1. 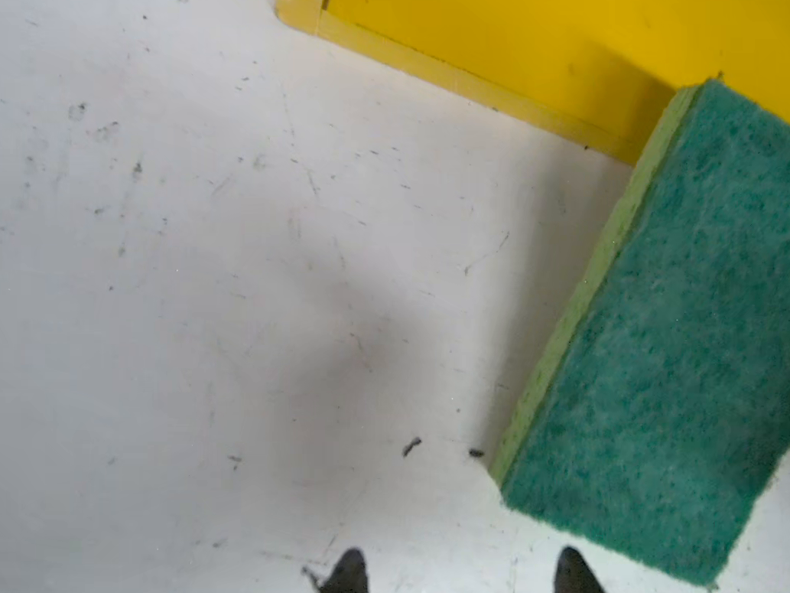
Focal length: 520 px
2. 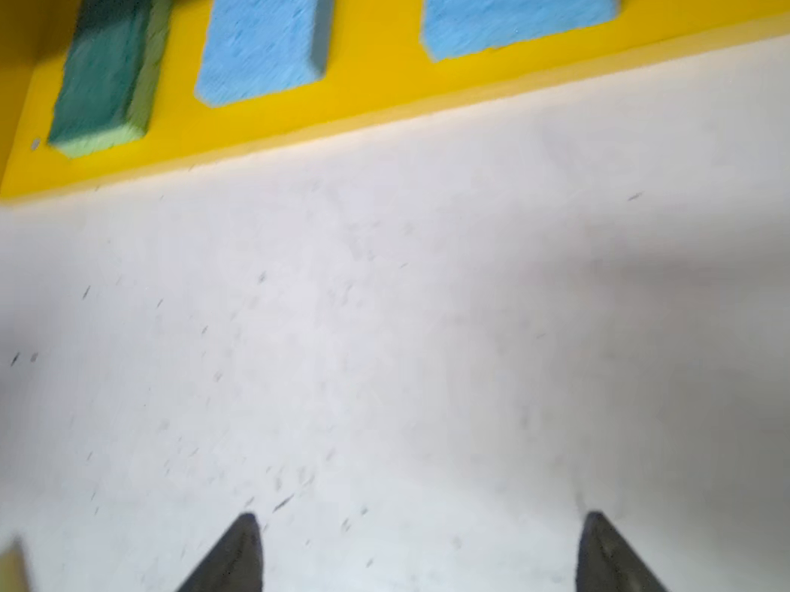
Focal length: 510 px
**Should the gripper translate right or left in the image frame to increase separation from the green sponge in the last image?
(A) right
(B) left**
(A) right

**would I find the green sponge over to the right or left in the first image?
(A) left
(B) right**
(B) right

